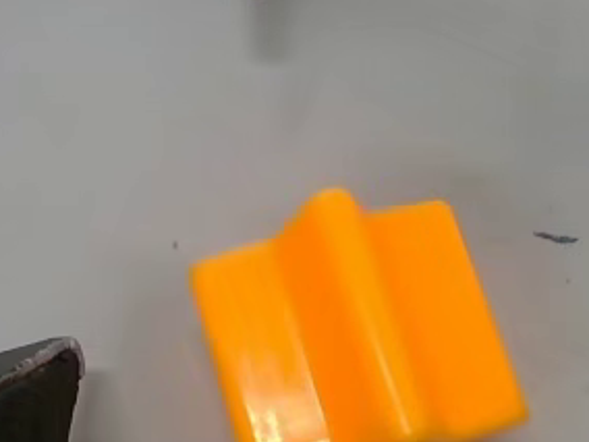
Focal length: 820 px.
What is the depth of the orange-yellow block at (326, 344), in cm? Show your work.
Physical size: about 3.3 cm
Edges: (220, 380), (482, 292)
Size in pixels = sqrt((482 - 220)^2 + (380 - 292)^2) = 276 px
Distance = focal length * physical size / size in pixels = 820 * 3.3 / 276 = 9.8 cm
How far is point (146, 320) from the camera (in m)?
0.114
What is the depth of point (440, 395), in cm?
9.2
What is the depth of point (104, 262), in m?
0.118
